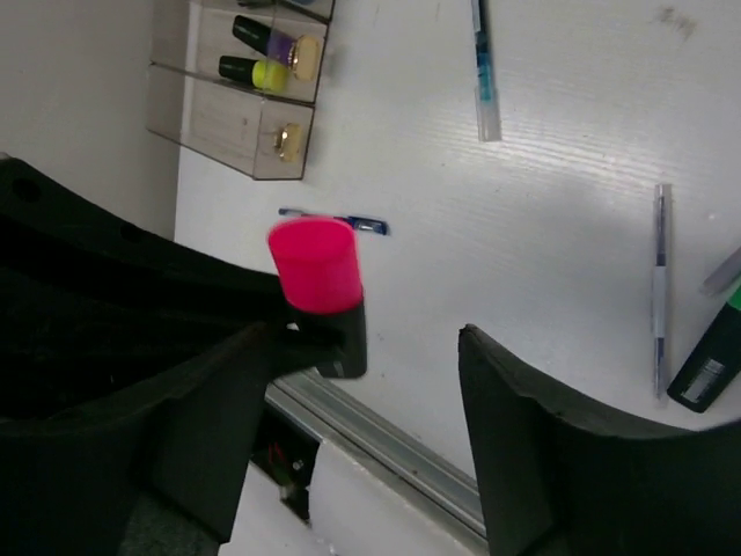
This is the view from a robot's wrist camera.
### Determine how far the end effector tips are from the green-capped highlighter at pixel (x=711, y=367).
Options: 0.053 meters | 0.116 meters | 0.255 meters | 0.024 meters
0.255 meters

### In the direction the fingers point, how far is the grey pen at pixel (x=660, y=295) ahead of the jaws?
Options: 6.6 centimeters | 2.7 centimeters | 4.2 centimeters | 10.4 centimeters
10.4 centimeters

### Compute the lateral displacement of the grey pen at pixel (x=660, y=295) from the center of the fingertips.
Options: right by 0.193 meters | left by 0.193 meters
right by 0.193 meters

